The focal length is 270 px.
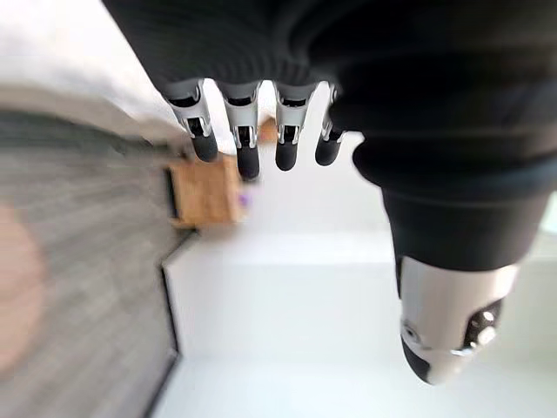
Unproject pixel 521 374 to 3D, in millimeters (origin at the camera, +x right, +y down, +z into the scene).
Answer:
(1247, 793, 1415)

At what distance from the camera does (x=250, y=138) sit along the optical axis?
160 mm

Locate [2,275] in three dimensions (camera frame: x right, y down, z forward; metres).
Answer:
(-0.762, 0.140, 0.729)

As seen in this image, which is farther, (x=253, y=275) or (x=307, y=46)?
(x=253, y=275)

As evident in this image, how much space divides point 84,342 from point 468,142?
4.357 ft

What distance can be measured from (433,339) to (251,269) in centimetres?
146.9

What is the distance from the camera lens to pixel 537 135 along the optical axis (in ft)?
0.187

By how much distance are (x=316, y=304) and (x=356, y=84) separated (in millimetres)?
1591

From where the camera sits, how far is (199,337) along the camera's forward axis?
1677 mm

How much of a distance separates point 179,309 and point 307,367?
823mm

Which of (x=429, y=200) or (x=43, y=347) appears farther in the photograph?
(x=43, y=347)

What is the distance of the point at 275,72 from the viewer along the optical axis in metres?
0.078

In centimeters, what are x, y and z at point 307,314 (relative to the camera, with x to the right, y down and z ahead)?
(13.7, 53.1, 158.8)

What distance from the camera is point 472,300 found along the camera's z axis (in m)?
0.090

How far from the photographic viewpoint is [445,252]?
0.083 m

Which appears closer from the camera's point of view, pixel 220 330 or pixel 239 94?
pixel 239 94

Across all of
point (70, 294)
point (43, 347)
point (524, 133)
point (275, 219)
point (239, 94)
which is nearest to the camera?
point (524, 133)

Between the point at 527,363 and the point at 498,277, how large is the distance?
2058 millimetres

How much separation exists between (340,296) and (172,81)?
5.133 ft

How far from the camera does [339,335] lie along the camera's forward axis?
1.606 metres

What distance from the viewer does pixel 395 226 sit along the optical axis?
9.3 cm

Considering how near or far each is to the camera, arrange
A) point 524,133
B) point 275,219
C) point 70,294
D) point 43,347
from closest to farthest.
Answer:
point 524,133 → point 43,347 → point 70,294 → point 275,219

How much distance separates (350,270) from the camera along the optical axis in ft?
4.930
